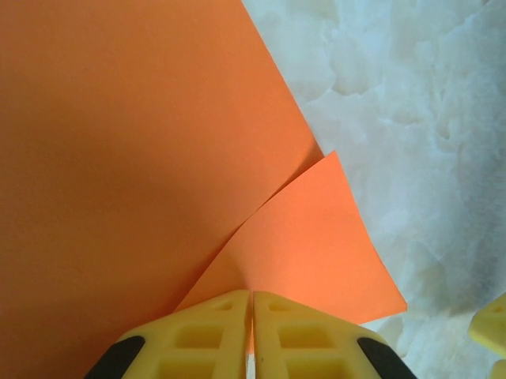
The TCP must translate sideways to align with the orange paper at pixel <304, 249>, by 1.8 cm right.
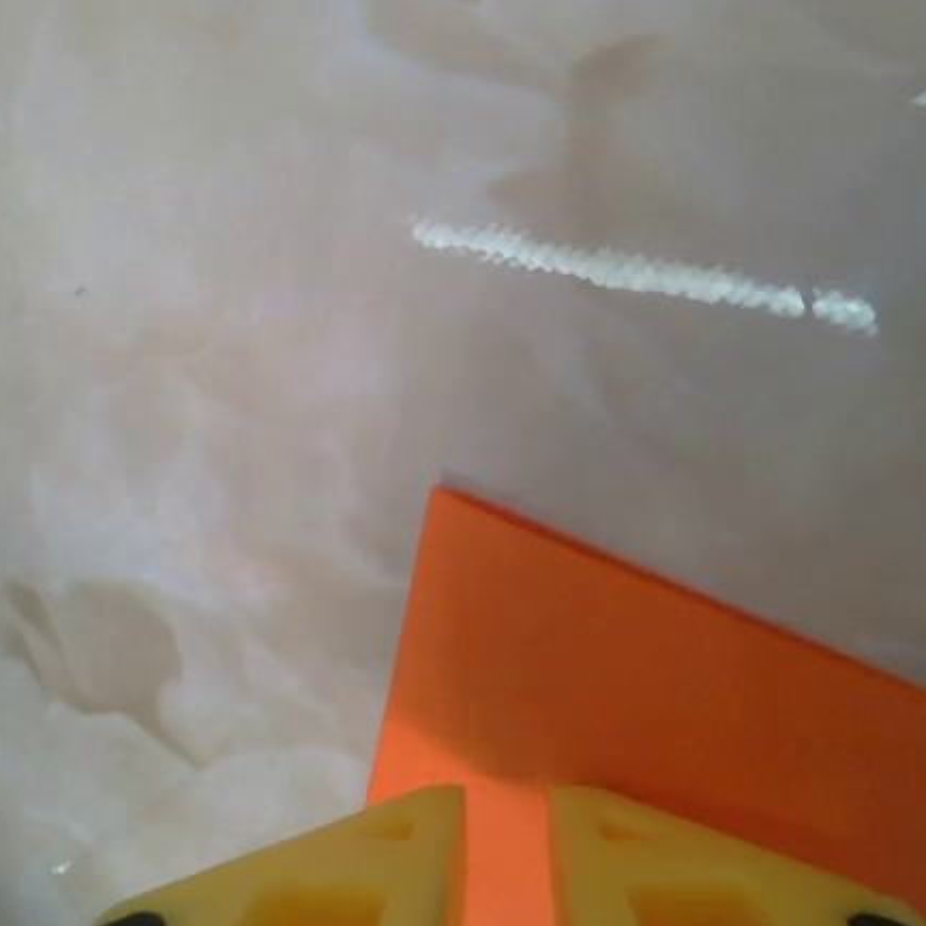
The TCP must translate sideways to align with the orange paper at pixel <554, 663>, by 0.5 cm right.
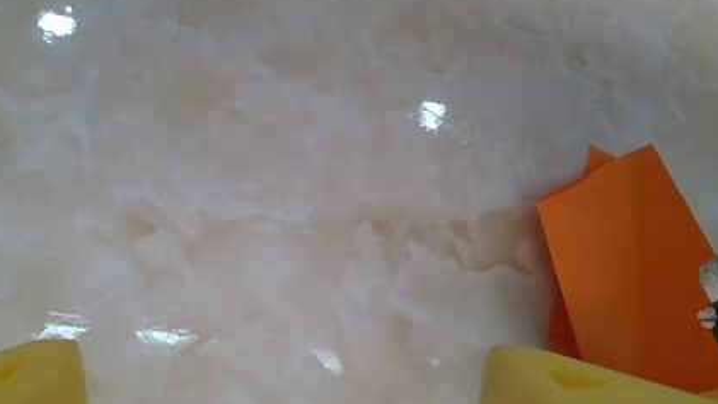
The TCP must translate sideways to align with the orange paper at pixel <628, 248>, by 13.3 cm right.
